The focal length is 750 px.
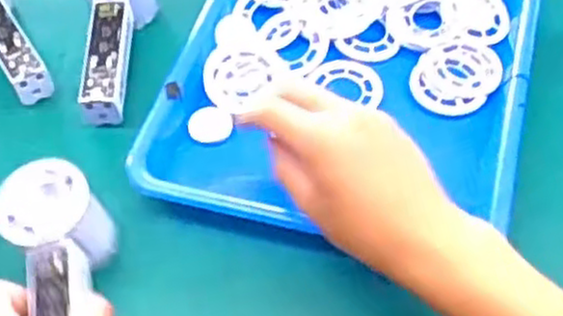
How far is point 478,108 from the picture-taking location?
1.769 ft

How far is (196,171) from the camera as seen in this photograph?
0.53 meters

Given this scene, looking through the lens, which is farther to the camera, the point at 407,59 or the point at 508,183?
the point at 407,59

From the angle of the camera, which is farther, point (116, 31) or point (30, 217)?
point (116, 31)

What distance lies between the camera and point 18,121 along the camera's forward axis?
1.878 ft

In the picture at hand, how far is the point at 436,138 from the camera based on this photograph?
1.776ft

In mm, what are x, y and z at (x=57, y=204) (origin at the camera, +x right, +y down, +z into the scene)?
(-133, 28, 454)

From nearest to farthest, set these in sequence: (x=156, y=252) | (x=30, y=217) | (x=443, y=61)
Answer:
1. (x=30, y=217)
2. (x=156, y=252)
3. (x=443, y=61)

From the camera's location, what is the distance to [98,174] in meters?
0.54

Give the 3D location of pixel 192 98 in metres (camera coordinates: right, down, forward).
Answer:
(-0.065, -0.043, 0.552)

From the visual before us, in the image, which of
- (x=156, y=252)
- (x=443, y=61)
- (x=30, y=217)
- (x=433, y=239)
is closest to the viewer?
(x=433, y=239)

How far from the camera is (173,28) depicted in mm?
619

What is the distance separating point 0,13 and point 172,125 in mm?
165

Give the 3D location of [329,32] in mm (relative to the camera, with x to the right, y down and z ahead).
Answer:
(37, -97, 581)

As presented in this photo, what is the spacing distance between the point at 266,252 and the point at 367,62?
173mm

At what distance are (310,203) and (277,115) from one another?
0.176 ft

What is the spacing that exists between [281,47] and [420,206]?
0.22 m

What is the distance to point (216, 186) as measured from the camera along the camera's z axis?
52.6cm

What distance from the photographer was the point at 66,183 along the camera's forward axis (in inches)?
18.12

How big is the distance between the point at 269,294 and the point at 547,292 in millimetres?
178

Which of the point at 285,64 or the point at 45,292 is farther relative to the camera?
the point at 285,64

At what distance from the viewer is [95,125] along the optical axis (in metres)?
0.55

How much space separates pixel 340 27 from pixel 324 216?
21.9 cm
